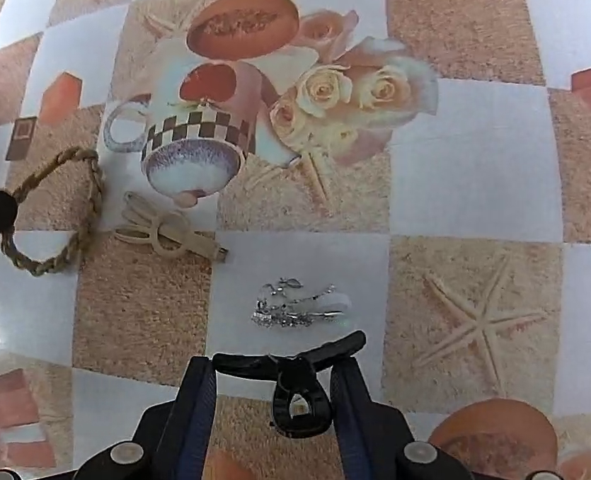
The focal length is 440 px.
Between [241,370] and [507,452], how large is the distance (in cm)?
10.1

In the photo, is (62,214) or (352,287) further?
(62,214)

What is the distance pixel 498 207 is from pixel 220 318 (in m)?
0.111

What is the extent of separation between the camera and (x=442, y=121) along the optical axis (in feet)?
0.510

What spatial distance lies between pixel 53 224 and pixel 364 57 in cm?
16.0

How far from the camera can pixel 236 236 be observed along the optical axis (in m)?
0.165

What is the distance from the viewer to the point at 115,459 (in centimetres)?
6.8

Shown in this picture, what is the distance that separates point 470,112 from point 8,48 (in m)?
0.276

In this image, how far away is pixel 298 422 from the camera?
4.33 inches

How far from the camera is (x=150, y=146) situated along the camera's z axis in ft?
0.589

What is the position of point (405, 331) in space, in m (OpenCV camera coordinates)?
(0.038, 0.031, 0.146)

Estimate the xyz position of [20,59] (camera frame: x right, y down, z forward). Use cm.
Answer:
(-16.9, -11.6, 21.6)

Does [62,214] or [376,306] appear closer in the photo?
[376,306]

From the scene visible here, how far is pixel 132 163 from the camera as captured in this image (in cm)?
18.1

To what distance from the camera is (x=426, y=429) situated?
13.9 centimetres

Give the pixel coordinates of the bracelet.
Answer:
(69,219)

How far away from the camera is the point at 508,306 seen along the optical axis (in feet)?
0.458

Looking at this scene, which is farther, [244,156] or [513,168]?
[244,156]
